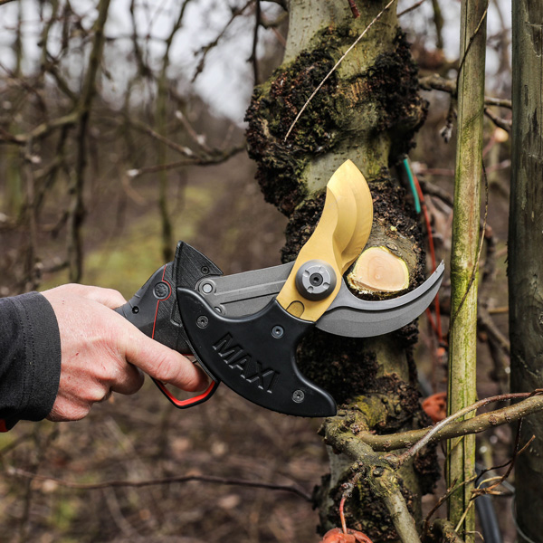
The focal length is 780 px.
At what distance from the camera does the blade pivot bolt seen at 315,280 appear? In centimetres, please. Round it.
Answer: Roughly 63 cm.
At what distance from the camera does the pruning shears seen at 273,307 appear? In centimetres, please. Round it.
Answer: Roughly 65 cm.
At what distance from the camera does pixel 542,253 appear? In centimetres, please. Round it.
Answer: Roughly 65 cm.
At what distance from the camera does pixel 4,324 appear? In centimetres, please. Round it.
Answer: Roughly 65 cm.
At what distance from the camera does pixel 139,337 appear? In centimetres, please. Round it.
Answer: Roughly 68 cm.
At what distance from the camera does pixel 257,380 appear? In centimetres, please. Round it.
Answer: Roughly 65 cm.
